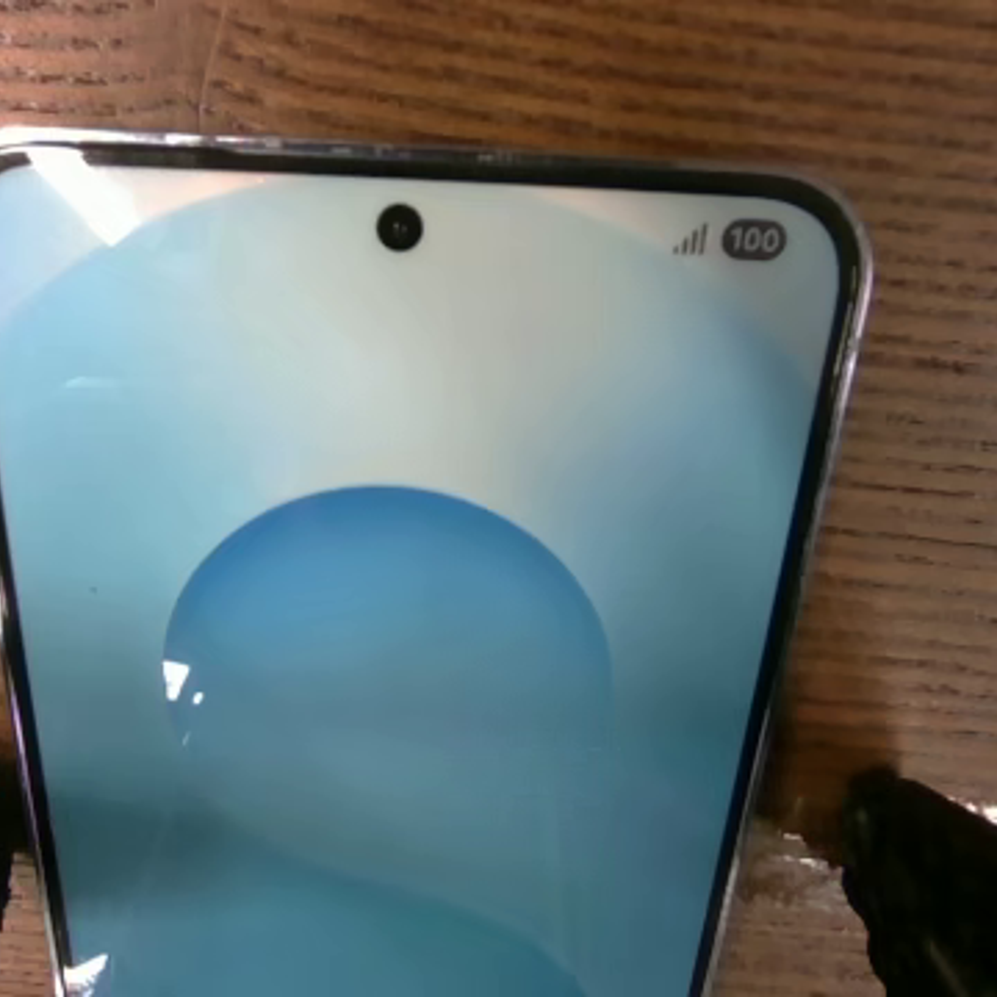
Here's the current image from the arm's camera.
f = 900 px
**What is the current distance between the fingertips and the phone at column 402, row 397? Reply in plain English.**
Straight-line range from the fingertips to the phone at column 402, row 397: 0.047 m.

